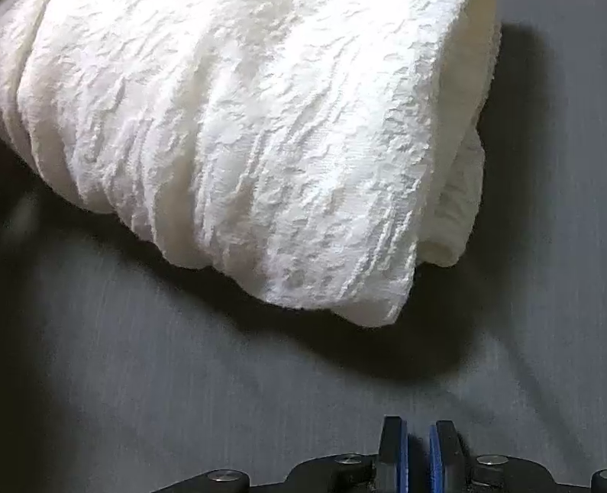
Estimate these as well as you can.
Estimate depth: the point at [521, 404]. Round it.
About 17 centimetres.

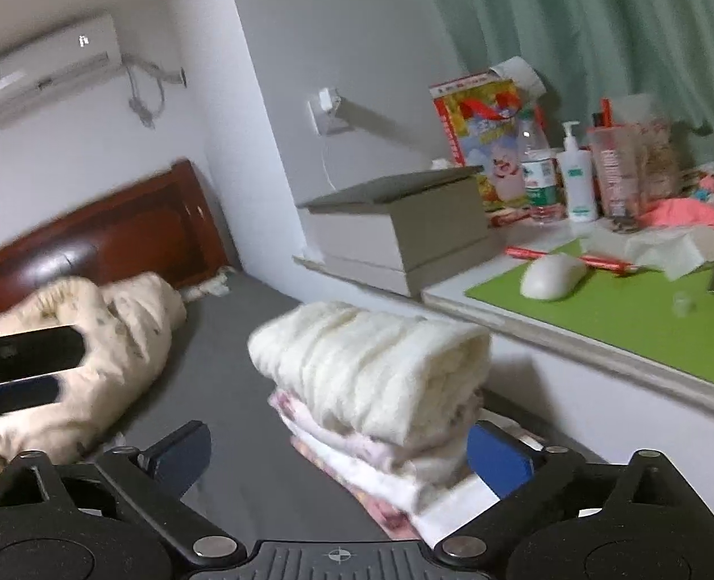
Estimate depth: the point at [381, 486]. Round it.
About 39 centimetres.

